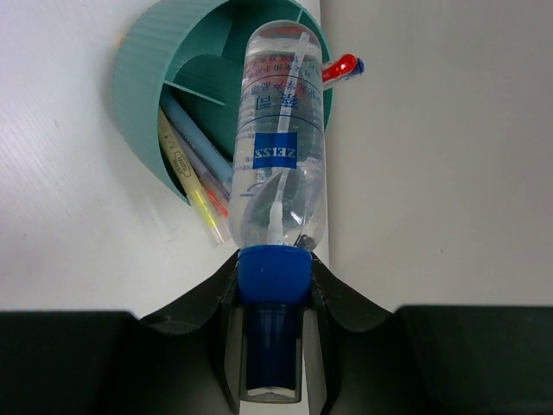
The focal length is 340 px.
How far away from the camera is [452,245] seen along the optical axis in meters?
0.38

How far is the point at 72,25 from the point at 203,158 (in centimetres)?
11.8

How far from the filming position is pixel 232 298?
9.0cm

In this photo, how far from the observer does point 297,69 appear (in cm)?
11.6

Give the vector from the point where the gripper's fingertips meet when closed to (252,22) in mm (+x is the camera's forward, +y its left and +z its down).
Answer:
(81, 14, -146)

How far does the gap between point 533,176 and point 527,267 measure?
0.10 metres

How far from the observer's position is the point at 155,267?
1.126 feet

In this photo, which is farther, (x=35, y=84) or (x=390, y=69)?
(x=390, y=69)

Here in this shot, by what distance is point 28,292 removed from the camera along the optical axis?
26.8 centimetres

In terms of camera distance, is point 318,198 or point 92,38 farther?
point 92,38

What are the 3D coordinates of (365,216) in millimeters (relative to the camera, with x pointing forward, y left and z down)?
(471, -128, 14)

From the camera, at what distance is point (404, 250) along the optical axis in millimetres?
444

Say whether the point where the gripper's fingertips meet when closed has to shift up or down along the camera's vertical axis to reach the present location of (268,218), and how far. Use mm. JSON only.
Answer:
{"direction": "up", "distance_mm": 17}

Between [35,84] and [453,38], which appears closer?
[35,84]

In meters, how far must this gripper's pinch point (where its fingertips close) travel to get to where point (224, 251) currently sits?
0.26

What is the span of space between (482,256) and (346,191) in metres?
0.18

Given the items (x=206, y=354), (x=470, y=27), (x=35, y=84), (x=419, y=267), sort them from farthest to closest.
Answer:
(x=419, y=267), (x=470, y=27), (x=35, y=84), (x=206, y=354)

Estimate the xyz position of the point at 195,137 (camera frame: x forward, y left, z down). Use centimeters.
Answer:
(21.7, 5.0, -4.4)

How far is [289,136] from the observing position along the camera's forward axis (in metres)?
0.11

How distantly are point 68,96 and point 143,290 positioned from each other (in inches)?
7.81

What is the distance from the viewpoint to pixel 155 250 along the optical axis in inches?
13.12

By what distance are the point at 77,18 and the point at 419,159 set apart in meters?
0.32

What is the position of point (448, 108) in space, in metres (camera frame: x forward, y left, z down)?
(0.304, -0.158, -0.088)

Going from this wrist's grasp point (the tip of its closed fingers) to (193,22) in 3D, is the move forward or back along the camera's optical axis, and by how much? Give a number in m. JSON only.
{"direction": "forward", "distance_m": 0.022}

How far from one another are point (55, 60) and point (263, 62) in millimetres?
173

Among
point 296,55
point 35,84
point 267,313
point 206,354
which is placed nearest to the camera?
point 206,354

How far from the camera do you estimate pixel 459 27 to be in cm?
26.4
